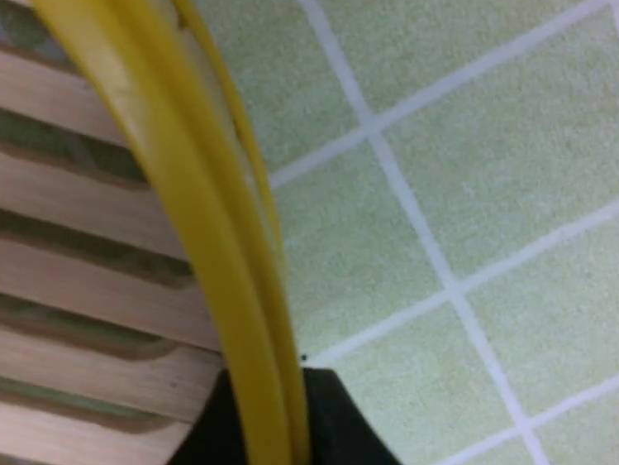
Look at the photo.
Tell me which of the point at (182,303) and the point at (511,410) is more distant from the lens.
The point at (511,410).

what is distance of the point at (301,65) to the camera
12.8 centimetres.

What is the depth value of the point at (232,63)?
12.6 centimetres.

